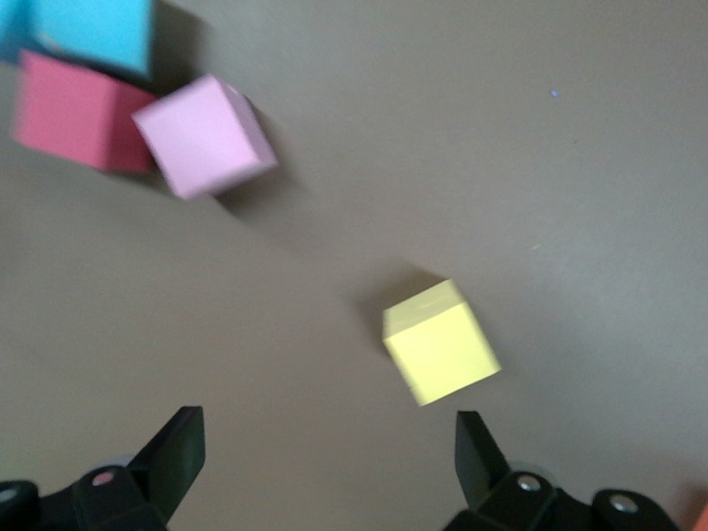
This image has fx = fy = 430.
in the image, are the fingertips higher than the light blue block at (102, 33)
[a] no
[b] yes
[a]
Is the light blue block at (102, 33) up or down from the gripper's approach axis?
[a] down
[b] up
[b]
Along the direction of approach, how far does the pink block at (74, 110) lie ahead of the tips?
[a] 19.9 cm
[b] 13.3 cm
[b]
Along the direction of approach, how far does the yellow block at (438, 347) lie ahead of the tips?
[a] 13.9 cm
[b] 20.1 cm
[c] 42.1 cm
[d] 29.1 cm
[a]
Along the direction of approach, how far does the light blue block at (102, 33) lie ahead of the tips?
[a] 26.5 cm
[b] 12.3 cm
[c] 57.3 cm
[b]
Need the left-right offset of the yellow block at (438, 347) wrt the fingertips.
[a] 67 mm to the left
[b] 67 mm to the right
[b]
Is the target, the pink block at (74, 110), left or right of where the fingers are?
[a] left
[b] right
[a]
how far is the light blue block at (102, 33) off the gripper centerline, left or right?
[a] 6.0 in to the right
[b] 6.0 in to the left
[b]
